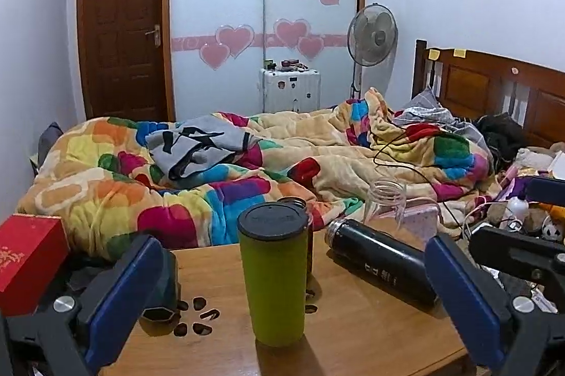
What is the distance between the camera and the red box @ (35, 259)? Approximately 41.5 cm.
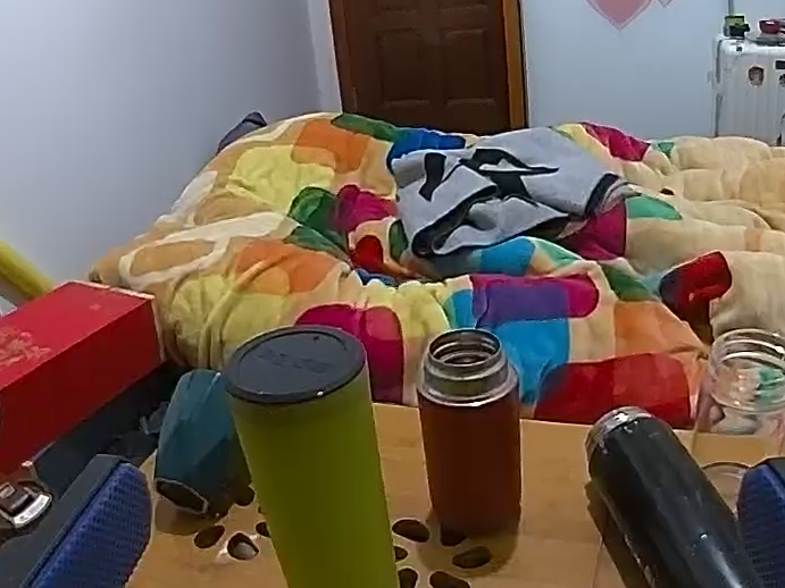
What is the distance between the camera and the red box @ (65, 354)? Approximately 67.3 cm.
